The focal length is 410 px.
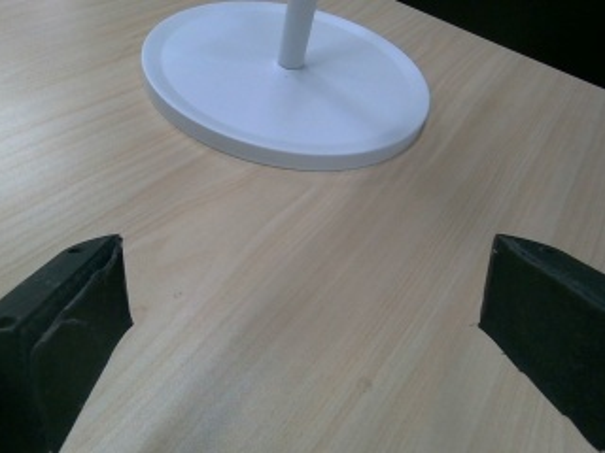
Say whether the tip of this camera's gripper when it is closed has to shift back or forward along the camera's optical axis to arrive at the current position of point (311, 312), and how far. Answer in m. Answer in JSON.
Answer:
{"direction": "forward", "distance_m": 0.070}

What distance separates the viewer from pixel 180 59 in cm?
27.7

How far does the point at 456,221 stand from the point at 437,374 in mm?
97

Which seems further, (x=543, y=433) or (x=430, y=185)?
(x=430, y=185)

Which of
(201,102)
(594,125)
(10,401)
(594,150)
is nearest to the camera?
(10,401)

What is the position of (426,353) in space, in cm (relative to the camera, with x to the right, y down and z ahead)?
(5.3, 5.5, 18.3)

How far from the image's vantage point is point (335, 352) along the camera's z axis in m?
0.174

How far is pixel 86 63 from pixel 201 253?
181 mm

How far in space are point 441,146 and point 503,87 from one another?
0.421ft

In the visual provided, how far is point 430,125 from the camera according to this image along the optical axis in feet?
1.002

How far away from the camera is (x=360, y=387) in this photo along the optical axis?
0.546ft

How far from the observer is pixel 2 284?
0.159m

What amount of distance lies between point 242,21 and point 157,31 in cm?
7.1

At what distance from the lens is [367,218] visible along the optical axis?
0.755 feet

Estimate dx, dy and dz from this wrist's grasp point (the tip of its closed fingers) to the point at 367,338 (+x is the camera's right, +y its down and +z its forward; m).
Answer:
(0.029, 0.041, 0.067)

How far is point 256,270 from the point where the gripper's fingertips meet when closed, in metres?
0.081

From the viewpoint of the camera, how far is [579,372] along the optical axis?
0.074 metres

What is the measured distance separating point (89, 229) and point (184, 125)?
8.8 cm

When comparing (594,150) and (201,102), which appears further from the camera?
(594,150)

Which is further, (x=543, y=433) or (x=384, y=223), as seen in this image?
(x=384, y=223)

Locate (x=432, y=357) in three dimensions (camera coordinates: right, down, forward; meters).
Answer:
(0.055, 0.057, 0.182)

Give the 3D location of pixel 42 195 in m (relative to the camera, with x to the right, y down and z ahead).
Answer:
(-0.130, -0.016, 0.193)

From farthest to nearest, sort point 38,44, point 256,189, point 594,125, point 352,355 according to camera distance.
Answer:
point 594,125, point 38,44, point 256,189, point 352,355

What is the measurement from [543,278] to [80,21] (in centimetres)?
35.7

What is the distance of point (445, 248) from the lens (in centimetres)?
22.7

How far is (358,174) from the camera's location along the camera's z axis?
252 mm

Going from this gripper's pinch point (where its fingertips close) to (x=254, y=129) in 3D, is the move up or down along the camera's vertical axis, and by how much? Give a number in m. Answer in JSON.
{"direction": "up", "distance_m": 0.065}
